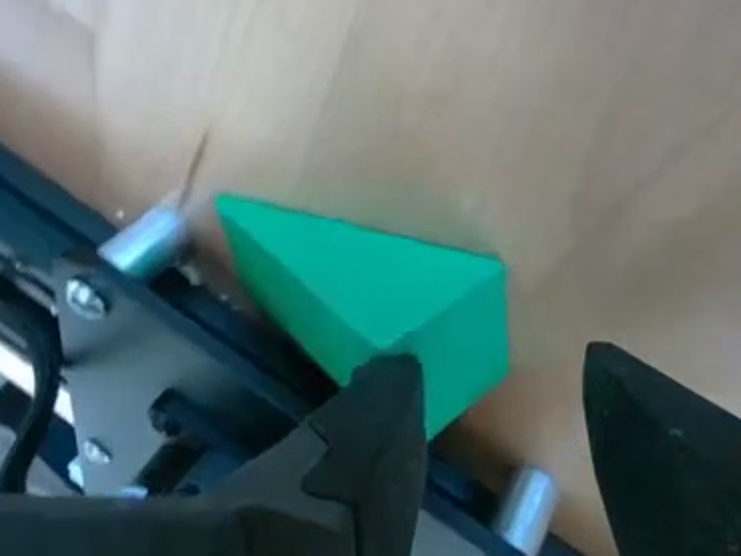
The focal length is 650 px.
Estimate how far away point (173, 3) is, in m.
0.10
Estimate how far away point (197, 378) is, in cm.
13.4
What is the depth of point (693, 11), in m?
0.07
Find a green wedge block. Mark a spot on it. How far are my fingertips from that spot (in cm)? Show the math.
Where the fingertips would meet: pixel (499, 363), depth ≈ 11.0 cm
Green wedge block: pixel (376, 302), depth ≈ 10.9 cm
Ahead = object depth − fingertip depth = 10.9 − 11.0 = -0.1 cm
Right of the fingertips ≈ -2.1 cm
Down from the fingertips ≈ -1.0 cm
Total distance = √(ahead² + right² + down²) = √((-0.1)² + (-2.1)² + (-1.0)²) = 2.3 cm
